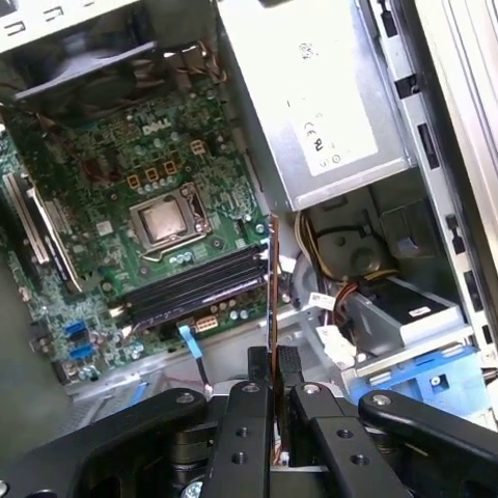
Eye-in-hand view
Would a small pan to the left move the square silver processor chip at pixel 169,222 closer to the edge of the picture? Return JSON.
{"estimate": "no"}
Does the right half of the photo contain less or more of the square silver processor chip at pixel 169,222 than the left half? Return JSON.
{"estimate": "less"}
